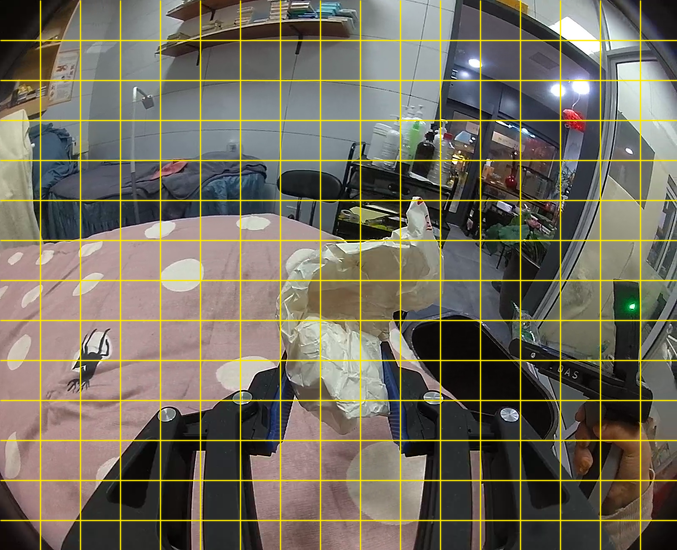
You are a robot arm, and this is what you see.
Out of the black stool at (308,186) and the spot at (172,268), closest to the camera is the spot at (172,268).
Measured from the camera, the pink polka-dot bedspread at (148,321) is 252 mm away.
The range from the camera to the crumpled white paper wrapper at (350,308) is 106 mm.
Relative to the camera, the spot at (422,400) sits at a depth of 73 mm.
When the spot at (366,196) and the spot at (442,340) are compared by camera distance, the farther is the spot at (366,196).
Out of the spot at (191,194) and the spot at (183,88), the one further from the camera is the spot at (183,88).
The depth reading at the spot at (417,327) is 402 mm.
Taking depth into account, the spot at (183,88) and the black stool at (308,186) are 1166 mm apart.
